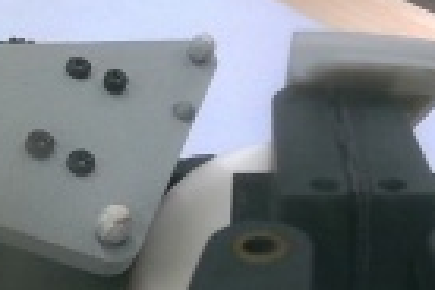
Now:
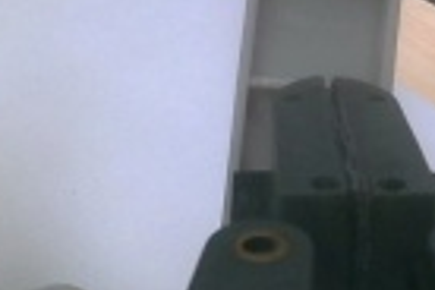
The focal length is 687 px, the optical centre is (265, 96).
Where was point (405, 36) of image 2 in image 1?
[392, 30]
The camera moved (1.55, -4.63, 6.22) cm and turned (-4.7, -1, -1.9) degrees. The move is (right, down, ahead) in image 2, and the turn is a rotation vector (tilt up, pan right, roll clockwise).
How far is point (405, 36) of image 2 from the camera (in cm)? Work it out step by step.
Same point in image 1: (392, 30)
Lens distortion: small
Corrected for the turn = (392, 30) rotated by (4.7, 1, 1.9) degrees = (409, -23)
Shift in y = -23 - 36 = -59 px
Pixels from centre = -23 - 96 = -119 px
Depth = (focal length * move down - pixels from centre * move ahead) / shift = (687 * (-4.63) - (-119) * 6.22) / (-59) = (-3180.81 - (-740.18)) / (-59) = -2440.63 / (-59) = 41.4 cm
